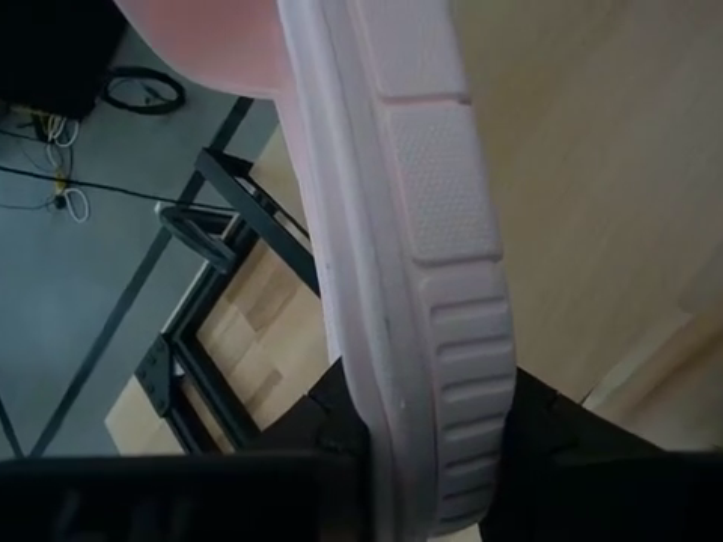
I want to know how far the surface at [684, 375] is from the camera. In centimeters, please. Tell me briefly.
From where the picture was taken, the surface at [684, 375] is about 28.1 cm away.

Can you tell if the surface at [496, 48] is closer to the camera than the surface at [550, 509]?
No.

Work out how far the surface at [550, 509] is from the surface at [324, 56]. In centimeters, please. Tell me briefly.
Going straight from the surface at [550, 509] to the surface at [324, 56] covers 6.5 cm.

